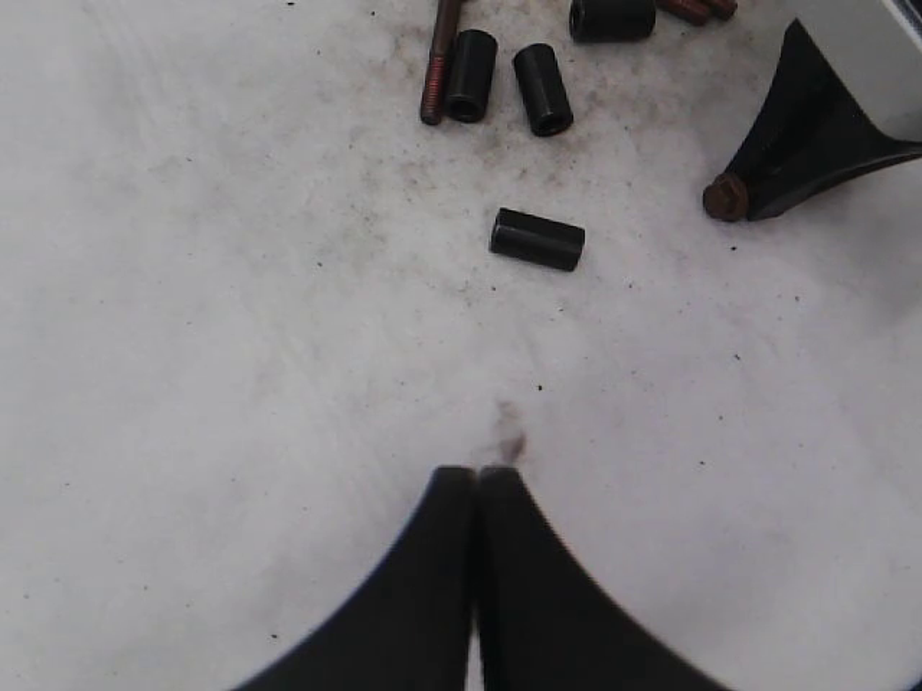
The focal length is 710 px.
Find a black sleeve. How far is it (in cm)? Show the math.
Location: (538, 239)
Edge pixels: (494, 228), (581, 252)
Apparent span = sqrt((581 - 494)**2 + (252 - 228)**2) = 90 px
True span ~ 3.4 cm
Distance = focal length * true span / apparent span = 710 * 3.4 / 90 = 26.8 cm
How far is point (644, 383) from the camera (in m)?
0.268
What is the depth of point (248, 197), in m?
0.273
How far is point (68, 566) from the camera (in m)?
0.225
